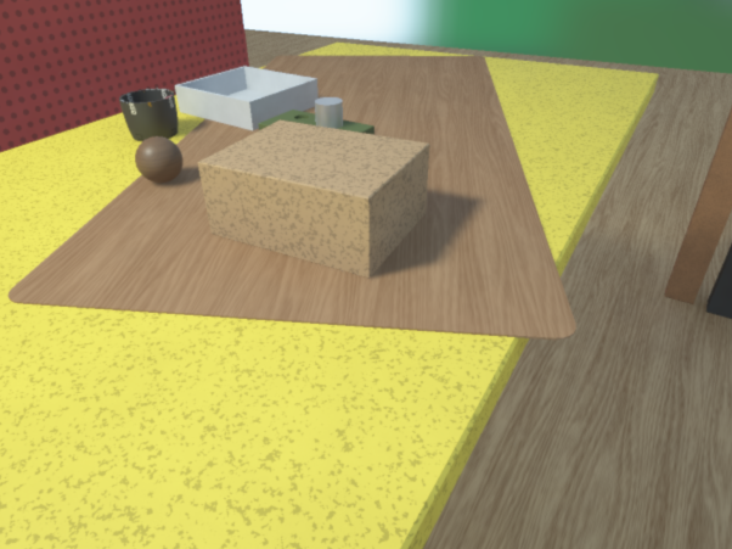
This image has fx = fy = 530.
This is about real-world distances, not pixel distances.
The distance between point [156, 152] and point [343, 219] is 8.3 inches.
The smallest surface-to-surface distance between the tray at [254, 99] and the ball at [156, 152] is 4.8 inches.
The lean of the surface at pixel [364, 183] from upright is 90 degrees.
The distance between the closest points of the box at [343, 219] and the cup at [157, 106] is 7.3 inches.
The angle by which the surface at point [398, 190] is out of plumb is 0 degrees.
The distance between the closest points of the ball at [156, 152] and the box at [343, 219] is 3.3 inches.
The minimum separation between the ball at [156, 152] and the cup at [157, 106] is 3.6 inches.
